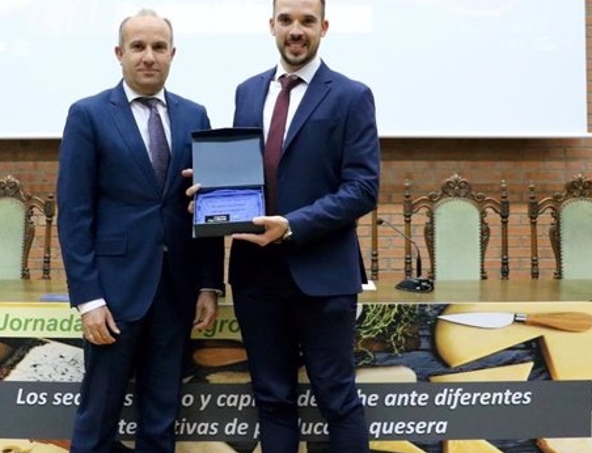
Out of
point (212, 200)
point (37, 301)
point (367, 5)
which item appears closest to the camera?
point (212, 200)

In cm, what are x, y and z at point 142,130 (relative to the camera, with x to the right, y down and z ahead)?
(-43, -27, 243)

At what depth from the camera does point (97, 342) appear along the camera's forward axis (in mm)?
2339

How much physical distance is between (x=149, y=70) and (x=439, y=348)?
123cm

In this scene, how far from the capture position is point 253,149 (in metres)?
2.33

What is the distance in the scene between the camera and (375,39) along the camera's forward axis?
208 inches

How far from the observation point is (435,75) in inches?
210

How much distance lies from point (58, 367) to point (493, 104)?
3.52 metres

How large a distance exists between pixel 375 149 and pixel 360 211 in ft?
0.62

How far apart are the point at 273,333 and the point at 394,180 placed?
3.20 metres

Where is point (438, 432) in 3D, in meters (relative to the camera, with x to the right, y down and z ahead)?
(0.44, 0.64, 2.74)

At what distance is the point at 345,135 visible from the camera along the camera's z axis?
2.41 m

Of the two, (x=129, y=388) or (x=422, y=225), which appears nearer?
(x=129, y=388)

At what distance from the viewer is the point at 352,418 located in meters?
2.47

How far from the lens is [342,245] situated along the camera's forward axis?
7.95 feet

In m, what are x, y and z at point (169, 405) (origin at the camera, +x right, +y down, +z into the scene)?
(-0.36, 0.51, 2.47)

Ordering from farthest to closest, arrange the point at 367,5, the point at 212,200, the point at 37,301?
the point at 367,5, the point at 37,301, the point at 212,200

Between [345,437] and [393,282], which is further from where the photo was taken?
[393,282]

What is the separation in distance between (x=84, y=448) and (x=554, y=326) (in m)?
1.48

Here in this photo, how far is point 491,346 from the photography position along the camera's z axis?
2.75m

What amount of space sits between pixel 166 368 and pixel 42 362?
474mm

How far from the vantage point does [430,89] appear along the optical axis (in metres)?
5.33

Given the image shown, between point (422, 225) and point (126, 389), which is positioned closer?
point (126, 389)
